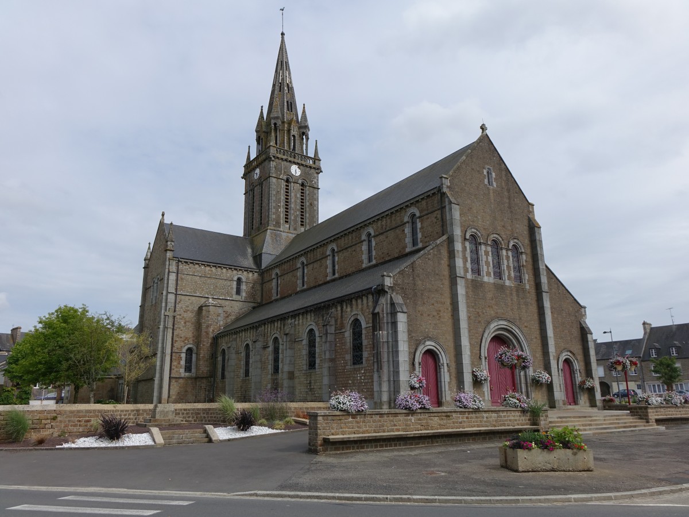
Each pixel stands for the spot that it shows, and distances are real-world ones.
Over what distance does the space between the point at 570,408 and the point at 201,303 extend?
80.0 ft

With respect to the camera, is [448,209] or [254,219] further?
[254,219]

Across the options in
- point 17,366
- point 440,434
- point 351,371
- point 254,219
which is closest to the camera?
point 440,434

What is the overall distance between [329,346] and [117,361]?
1601 cm

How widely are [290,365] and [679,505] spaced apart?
66.3 ft

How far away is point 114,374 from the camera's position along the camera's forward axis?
39.8m

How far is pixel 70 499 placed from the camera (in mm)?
8898

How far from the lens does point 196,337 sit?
35719mm

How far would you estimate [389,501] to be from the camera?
866cm

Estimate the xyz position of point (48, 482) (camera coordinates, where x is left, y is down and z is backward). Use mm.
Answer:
(6235, 4723, -10898)

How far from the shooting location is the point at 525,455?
431 inches

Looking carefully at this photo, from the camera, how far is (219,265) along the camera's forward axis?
125 ft

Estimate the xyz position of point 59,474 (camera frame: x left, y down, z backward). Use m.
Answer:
(6.52, 4.94, -11.83)

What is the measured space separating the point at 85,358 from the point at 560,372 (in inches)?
1061

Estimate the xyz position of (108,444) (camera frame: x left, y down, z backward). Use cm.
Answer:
(740, 582, -1620)

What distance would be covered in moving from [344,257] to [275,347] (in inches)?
252

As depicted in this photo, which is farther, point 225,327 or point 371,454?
point 225,327

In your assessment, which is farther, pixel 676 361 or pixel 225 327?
pixel 676 361

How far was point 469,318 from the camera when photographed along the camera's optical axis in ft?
75.9

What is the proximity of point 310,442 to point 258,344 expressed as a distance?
54.0ft

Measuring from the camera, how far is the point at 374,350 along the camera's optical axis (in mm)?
20531

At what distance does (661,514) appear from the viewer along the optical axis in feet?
24.3

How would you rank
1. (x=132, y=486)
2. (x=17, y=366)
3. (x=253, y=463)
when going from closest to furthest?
(x=132, y=486) < (x=253, y=463) < (x=17, y=366)
